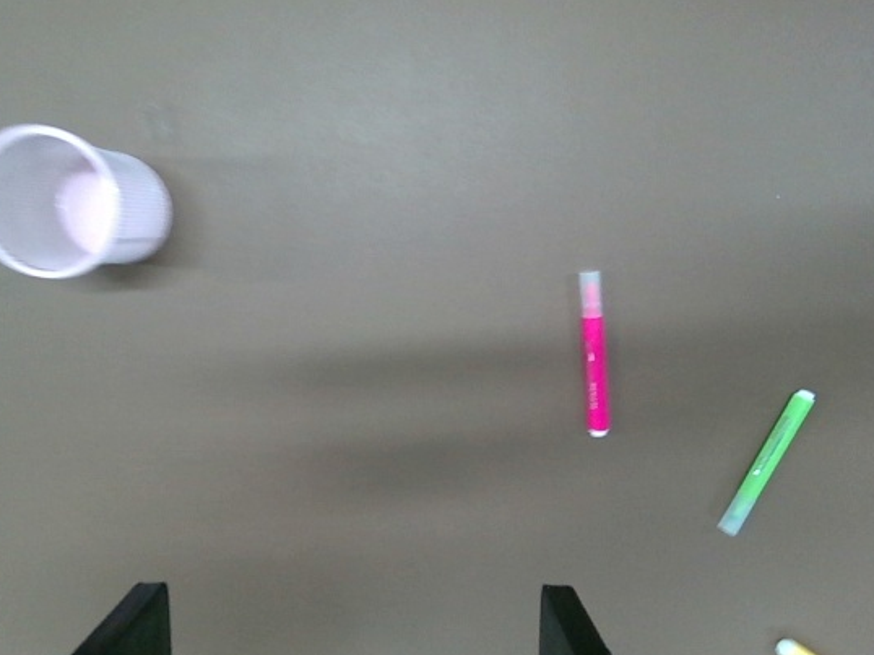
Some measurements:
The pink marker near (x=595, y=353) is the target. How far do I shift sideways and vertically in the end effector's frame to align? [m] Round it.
Go 0.16 m right and 0.04 m up.
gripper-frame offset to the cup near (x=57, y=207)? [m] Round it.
Move 0.24 m left, 0.15 m up and 0.31 m forward.
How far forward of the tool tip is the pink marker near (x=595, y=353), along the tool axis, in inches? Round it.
About 13 in.
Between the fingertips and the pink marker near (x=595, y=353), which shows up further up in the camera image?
In the camera image, the pink marker near (x=595, y=353) appears further up.
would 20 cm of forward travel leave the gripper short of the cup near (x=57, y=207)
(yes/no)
yes
